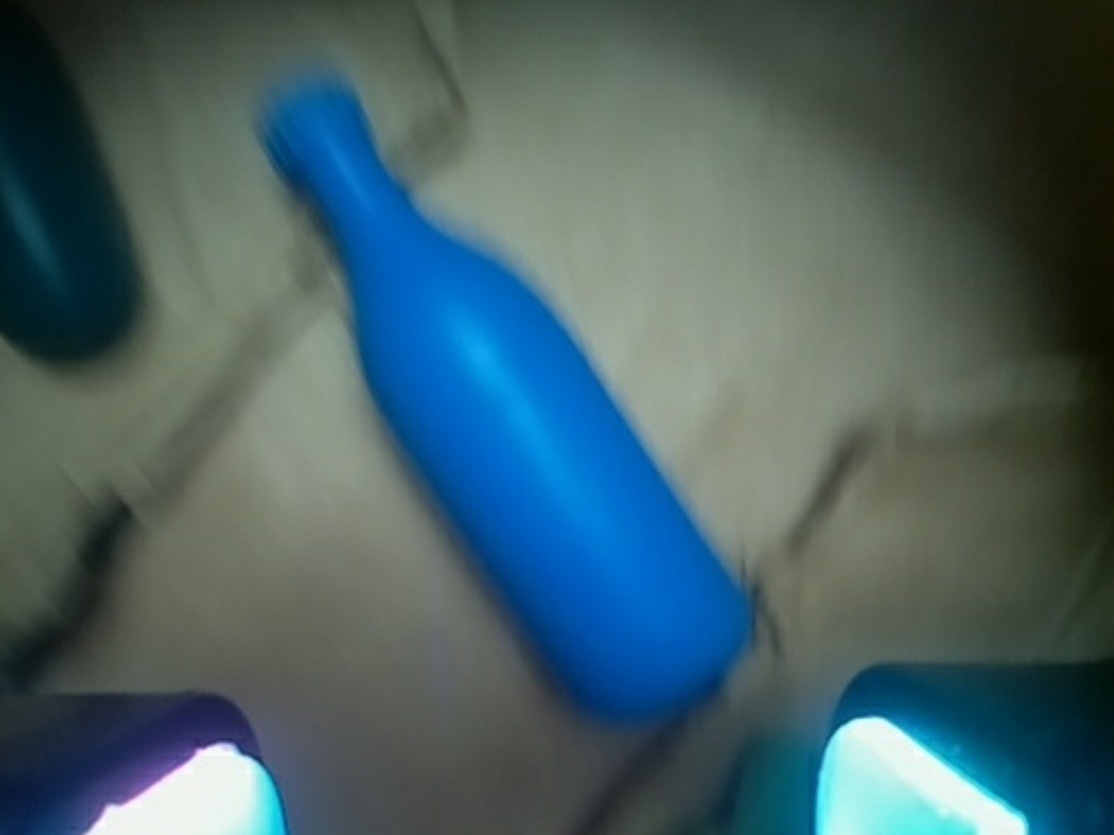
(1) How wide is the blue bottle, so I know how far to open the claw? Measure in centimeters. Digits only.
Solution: 3.1
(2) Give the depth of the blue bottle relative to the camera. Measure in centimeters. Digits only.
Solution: 10.7
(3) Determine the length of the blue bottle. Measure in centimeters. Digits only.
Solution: 11.0
